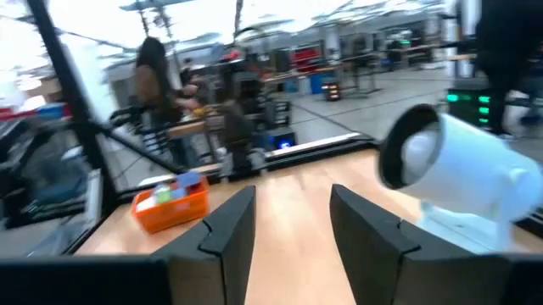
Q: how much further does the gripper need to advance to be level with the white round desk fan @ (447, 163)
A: About 6.4 inches.
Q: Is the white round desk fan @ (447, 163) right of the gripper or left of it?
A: Right.
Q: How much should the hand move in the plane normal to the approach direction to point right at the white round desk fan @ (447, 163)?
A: Right by 6.7 inches and down by 2.2 inches.
